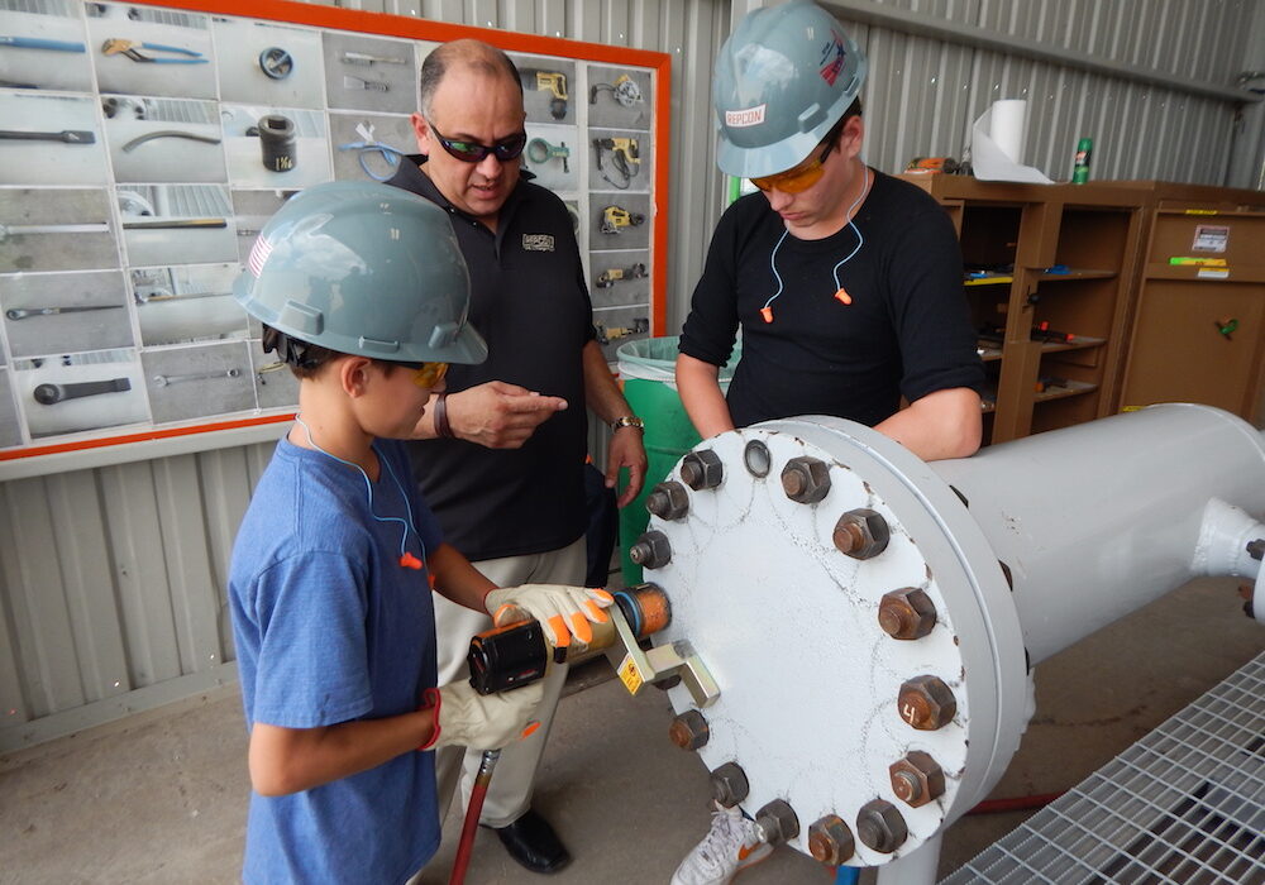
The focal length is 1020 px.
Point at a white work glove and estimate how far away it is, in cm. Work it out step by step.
Position in the image: (552, 610)
Opposite edges: (483, 602), (610, 616)
Size in the image = √((610 - 483)² + (616 - 602)²) = 128 px
Physical size ≈ 16.0 cm
Distance from the camera = focal length × physical size / size in the image = 1020 × 16.0 / 128 = 127.5 cm
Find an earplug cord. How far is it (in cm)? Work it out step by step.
Position in the image: (370, 496)
Opposite edges: (301, 415), (425, 560)
Size in the image = √((425 - 301)² + (560 - 415)²) = 191 px
Physical size ≈ 23.7 cm
Distance from the camera = focal length × physical size / size in the image = 1020 × 23.7 / 191 = 126.6 cm
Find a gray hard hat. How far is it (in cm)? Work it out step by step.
Position in the image: (364, 274)
Opposite edges: (256, 242), (468, 307)
Size in the image = √((468 - 256)² + (307 - 242)²) = 222 px
Physical size ≈ 24.2 cm
Distance from the camera = focal length × physical size / size in the image = 1020 × 24.2 / 222 = 111.2 cm
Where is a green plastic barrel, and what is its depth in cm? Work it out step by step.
Position in the image: (659, 426)
Opposite edges: (634, 583), (667, 338)
Size in the image = √((667 - 634)² + (583 - 338)²) = 247 px
Physical size ≈ 61.6 cm
Distance from the camera = focal length × physical size / size in the image = 1020 × 61.6 / 247 = 254.4 cm
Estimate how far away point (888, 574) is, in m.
1.08
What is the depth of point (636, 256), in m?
2.80
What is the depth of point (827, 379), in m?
1.63
